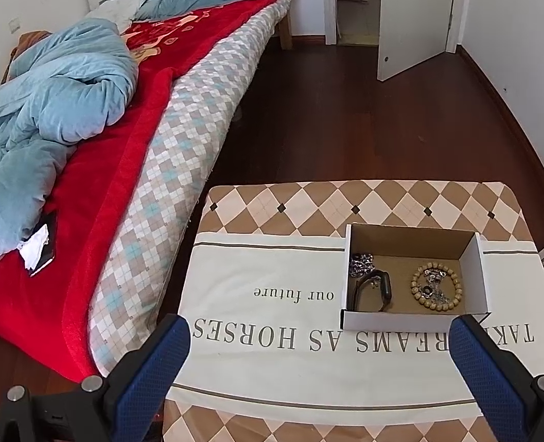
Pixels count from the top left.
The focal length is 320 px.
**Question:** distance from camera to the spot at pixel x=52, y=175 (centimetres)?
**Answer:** ~59.3 centimetres

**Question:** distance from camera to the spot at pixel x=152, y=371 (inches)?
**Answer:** ~3.3 inches

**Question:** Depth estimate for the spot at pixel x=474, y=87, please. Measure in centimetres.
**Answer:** ~146.0 centimetres

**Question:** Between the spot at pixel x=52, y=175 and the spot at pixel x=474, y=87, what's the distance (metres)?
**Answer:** ~2.012 metres

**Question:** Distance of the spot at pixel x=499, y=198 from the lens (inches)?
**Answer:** ~18.1 inches

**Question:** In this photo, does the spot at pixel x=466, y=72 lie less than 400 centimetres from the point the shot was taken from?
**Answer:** yes

